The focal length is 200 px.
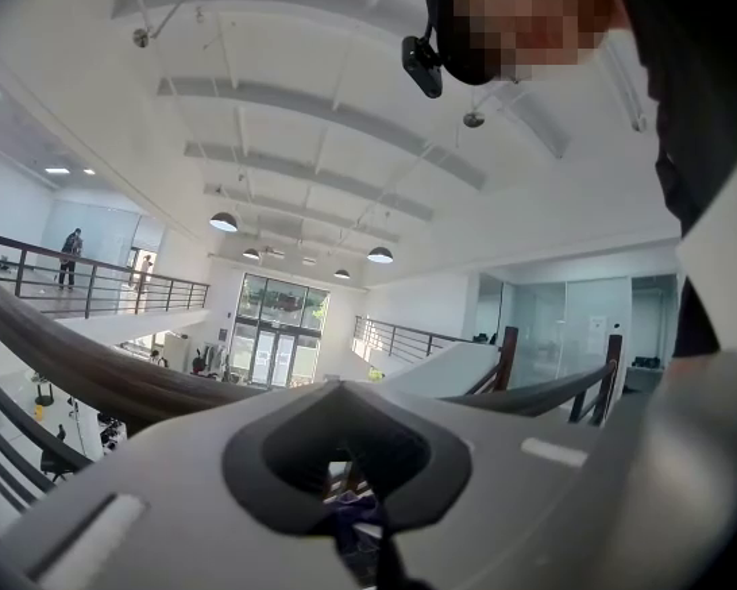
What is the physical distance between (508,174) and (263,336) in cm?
731.0

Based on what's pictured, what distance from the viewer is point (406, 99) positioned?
71.40 inches

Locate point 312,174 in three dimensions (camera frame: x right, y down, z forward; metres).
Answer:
(-0.963, -2.164, 3.240)

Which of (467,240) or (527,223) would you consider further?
(467,240)

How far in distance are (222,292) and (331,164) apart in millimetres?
5273

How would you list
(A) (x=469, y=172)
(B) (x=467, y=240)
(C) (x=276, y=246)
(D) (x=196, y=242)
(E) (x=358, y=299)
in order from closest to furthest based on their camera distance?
(A) (x=469, y=172), (B) (x=467, y=240), (D) (x=196, y=242), (C) (x=276, y=246), (E) (x=358, y=299)

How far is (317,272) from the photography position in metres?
6.469

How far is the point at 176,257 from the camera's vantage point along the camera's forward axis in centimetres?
353.5

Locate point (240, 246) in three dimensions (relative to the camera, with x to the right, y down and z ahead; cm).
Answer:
(-404.2, -154.6, 566.4)

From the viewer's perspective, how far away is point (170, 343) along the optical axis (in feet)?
15.667

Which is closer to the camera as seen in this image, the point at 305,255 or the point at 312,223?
the point at 312,223

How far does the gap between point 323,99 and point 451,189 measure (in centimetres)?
253.6

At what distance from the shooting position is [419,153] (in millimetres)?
2507

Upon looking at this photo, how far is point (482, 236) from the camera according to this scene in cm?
302.7

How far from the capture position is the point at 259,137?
246.3cm

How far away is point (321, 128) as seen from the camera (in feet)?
7.727

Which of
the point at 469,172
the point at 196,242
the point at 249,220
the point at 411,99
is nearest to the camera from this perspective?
the point at 411,99

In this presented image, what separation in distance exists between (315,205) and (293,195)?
1.817 feet

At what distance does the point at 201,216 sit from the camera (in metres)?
4.003

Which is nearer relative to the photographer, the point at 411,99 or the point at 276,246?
the point at 411,99

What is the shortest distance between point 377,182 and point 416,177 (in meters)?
0.722

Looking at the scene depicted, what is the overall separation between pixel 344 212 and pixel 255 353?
17.138ft

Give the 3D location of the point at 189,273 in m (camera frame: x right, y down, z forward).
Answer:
(-4.877, -0.554, 4.374)
